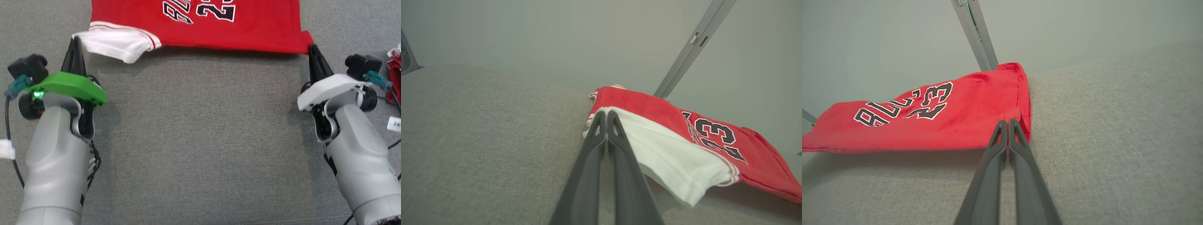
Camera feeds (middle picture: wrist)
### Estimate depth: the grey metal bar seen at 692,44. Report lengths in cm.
48.8 centimeters

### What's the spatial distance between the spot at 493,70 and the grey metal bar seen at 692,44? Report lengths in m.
0.556 meters

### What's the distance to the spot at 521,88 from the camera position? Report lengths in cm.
25.0 centimeters

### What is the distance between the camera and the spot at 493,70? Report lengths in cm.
28.4 centimeters

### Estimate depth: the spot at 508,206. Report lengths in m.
0.127 meters

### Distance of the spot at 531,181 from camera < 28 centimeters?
Yes

